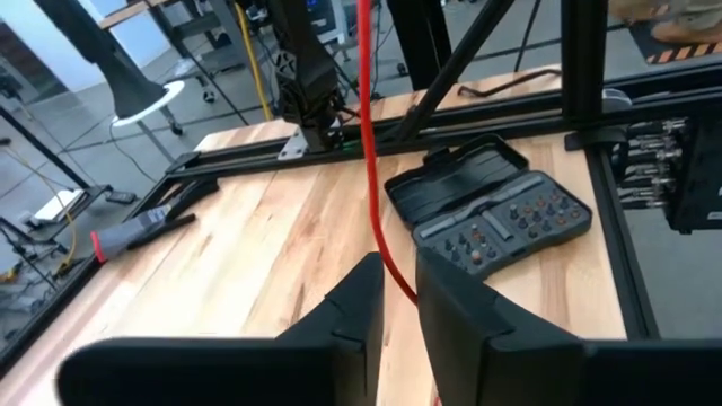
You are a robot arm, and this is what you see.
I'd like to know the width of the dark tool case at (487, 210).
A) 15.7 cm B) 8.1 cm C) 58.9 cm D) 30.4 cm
A)
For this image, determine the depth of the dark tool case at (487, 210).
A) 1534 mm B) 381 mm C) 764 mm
B)
